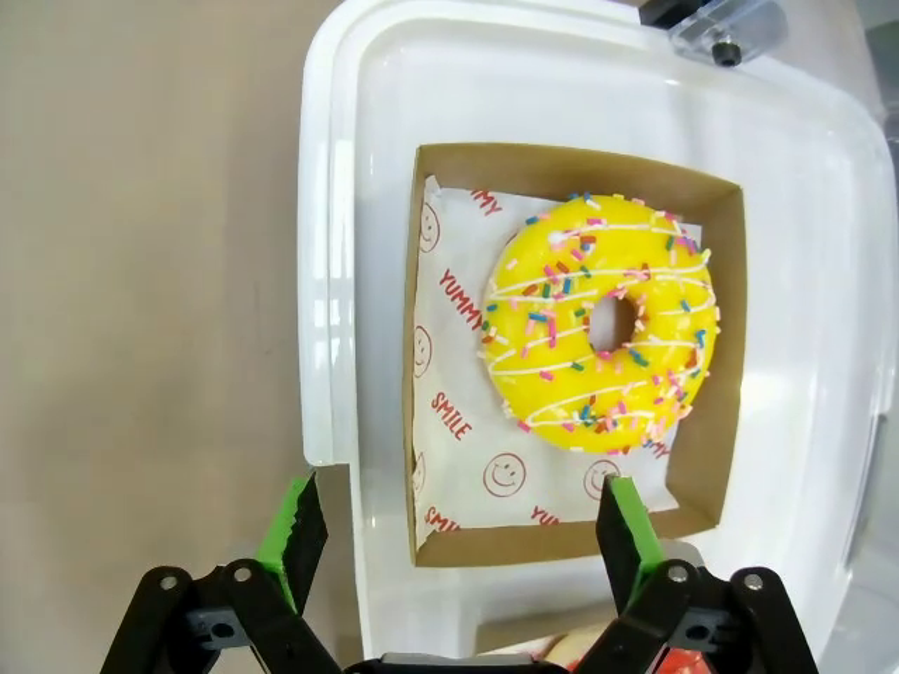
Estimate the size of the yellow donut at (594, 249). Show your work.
Actual size ≈ 8.8 cm
Edge pixels: (600, 197), (600, 451)
Apparent size = 451 - 197 = 254 px
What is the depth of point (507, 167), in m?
0.166
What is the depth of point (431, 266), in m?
0.182
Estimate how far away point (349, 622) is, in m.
0.202
